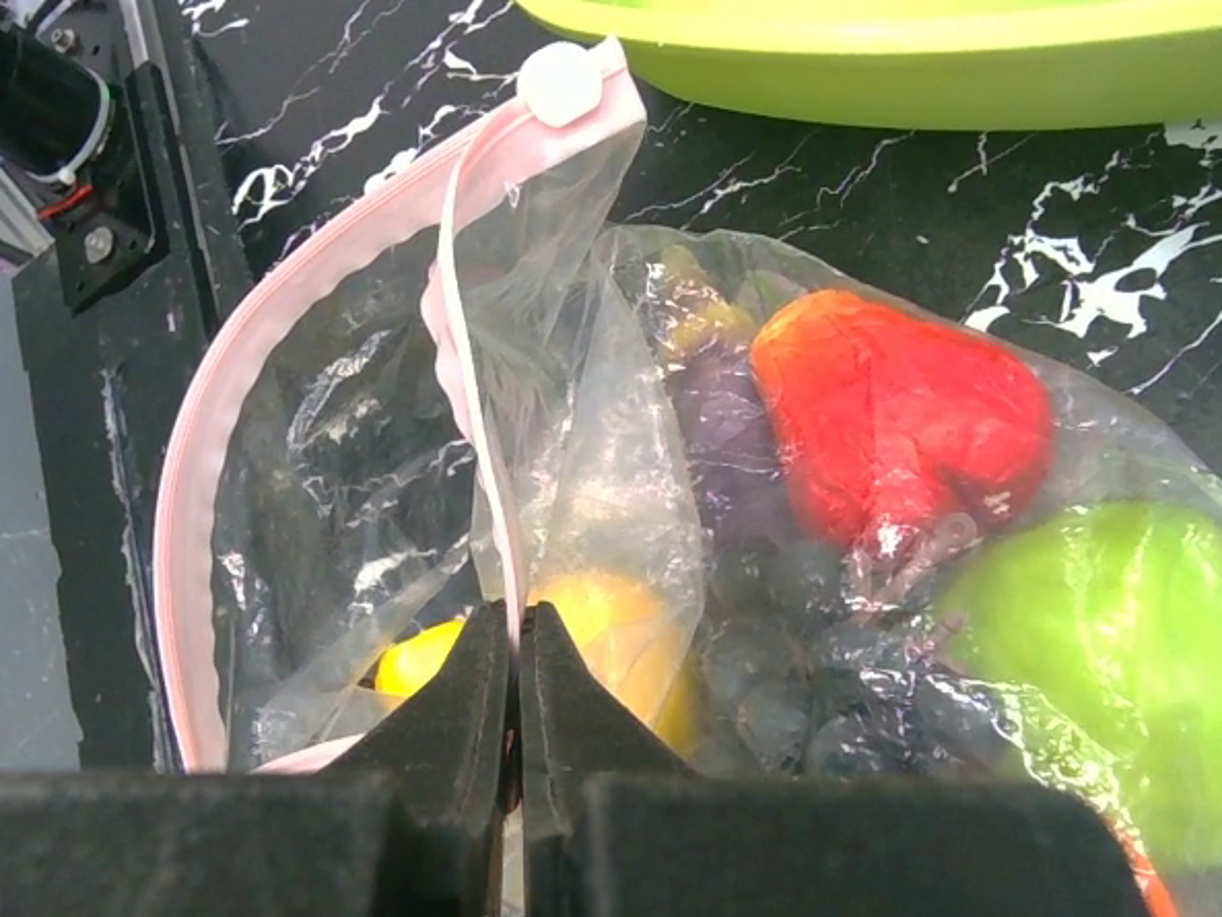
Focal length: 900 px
Would the red fruit at pixel column 909, row 417 have a smaller row number than the green apple at pixel column 1111, row 613 in an image array where row 0 is the top?
1: no
2: yes
2: yes
If the green apple at pixel column 1111, row 613 is going to bump into the red fruit at pixel column 909, row 417 by moving sideways, it has to move which way in the picture, left or right?
1: left
2: right
1: left
To centre the lime-green tray at pixel column 880, row 62 in the next shot, should the wrist yaw right or left?
1: left
2: right
2: right
If you crop this photo from the top edge downward, is the red fruit at pixel column 909, row 417 the last of the two to be cut away, compared with the green apple at pixel column 1111, row 613?
1: no
2: yes
1: no
After trading the spots of the red fruit at pixel column 909, row 417 and the green apple at pixel column 1111, row 613, which way would the green apple at pixel column 1111, row 613 have moved in the picture, left or right?
1: right
2: left
2: left
